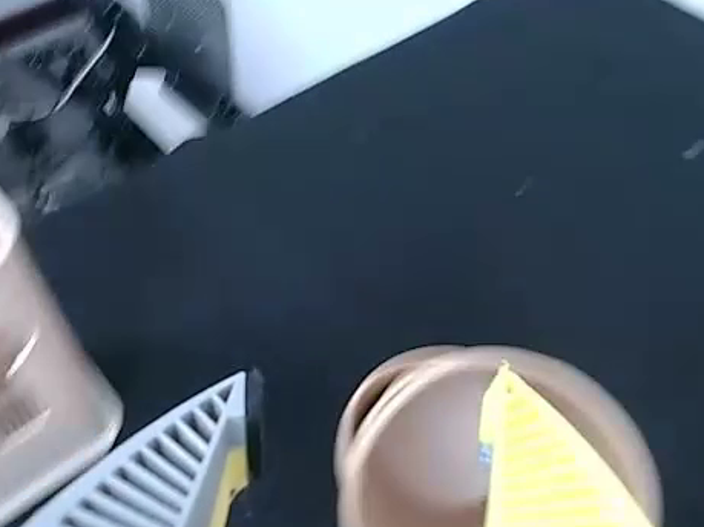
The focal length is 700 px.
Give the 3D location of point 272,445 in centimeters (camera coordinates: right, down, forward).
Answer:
(-3.9, 8.9, 34.0)

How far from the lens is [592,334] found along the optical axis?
0.390 metres

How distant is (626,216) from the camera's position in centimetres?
43.8

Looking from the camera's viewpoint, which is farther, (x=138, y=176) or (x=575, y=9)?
(x=575, y=9)

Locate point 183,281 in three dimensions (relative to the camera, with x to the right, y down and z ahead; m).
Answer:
(-0.096, 0.010, 0.391)

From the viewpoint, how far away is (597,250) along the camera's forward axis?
423 mm

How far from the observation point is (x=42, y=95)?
156.8 cm

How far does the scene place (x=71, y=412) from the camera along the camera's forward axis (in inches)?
12.19

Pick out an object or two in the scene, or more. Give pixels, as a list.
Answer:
- cup (428, 477)

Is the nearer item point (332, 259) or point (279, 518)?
point (279, 518)

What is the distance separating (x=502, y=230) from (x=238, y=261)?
0.518ft

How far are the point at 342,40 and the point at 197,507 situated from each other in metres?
1.020

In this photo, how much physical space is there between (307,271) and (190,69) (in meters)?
1.160

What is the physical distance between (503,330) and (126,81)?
1.370 metres

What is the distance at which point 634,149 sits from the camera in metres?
0.469

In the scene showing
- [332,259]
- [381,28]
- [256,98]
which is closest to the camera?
[332,259]

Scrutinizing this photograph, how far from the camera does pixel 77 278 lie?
15.27 inches

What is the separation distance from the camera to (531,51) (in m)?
0.516
